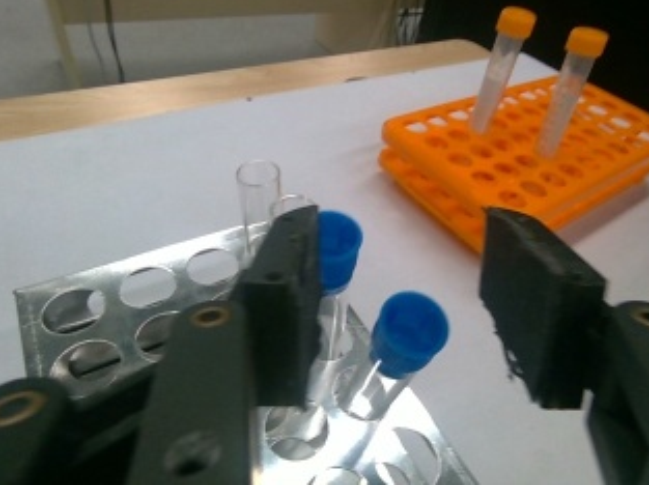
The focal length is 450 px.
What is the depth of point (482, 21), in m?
1.343
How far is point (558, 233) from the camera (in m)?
0.335
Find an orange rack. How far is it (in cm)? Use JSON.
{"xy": [465, 170], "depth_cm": 28.7}
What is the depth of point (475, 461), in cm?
20.4
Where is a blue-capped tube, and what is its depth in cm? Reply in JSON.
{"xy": [409, 332], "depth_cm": 10.5}
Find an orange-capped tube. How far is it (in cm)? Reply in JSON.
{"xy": [587, 40], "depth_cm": 26.4}
